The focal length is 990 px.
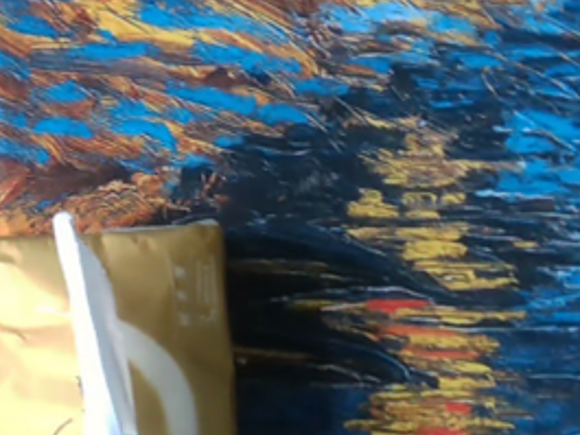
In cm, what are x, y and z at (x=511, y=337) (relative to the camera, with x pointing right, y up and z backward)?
(8.5, -4.7, -40.6)

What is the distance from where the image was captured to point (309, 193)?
1.322 ft

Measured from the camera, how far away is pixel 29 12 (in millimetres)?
395

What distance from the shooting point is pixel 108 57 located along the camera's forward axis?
1.305 feet

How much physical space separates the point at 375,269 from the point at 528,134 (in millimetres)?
83

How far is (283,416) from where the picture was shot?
393mm

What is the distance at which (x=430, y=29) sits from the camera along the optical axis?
0.41 metres

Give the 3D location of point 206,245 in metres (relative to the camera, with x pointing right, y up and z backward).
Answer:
(-0.029, -0.010, -0.343)

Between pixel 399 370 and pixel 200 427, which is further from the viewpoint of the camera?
pixel 399 370

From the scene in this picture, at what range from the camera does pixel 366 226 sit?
0.40 meters

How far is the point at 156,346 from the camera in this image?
32.9 cm

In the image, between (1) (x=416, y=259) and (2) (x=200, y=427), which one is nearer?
(2) (x=200, y=427)

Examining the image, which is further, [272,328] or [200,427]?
[272,328]

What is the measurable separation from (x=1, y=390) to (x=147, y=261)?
6.6 centimetres

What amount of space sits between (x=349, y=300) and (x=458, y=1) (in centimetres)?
13.1

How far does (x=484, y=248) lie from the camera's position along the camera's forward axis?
1.341ft

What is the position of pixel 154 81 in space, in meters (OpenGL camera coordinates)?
(-0.055, 0.056, -0.399)

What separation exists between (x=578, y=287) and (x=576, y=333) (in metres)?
0.02

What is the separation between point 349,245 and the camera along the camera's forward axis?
15.86 inches

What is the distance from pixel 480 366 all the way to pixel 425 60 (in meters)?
0.12

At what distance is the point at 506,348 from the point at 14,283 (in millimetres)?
195
